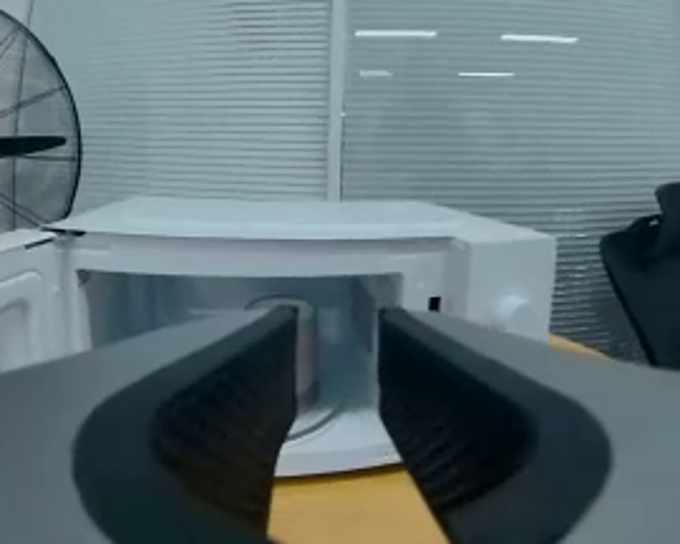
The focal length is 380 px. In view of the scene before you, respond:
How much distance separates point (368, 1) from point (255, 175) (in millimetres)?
561

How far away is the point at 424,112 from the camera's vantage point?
2.908 ft

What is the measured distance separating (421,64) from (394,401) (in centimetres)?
93.9

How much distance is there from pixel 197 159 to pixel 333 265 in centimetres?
79.9

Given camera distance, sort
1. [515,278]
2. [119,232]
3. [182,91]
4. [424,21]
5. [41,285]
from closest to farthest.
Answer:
1. [41,285]
2. [119,232]
3. [515,278]
4. [424,21]
5. [182,91]

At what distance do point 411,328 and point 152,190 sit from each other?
1.072 m

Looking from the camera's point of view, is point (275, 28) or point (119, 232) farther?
point (275, 28)

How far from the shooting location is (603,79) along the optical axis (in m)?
0.828

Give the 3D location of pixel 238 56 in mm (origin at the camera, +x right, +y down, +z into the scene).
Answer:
(-281, -561, 879)

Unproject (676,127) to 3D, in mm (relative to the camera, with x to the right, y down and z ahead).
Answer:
(994, -334, 851)

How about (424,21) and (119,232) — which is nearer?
(119,232)

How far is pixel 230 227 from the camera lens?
334mm

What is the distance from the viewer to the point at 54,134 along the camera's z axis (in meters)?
0.813

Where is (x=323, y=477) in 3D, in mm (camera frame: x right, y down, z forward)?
(-16, 215, 406)

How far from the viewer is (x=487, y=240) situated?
0.320m

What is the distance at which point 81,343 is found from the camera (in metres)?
0.311

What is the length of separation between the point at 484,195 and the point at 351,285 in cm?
55.9

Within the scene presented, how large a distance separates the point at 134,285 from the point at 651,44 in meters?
1.382

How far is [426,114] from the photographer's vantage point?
0.888 m

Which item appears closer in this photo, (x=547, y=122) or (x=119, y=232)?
(x=119, y=232)

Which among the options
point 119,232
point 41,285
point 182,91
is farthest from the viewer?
point 182,91

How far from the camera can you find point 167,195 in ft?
3.281

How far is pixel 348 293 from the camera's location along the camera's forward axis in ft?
1.877
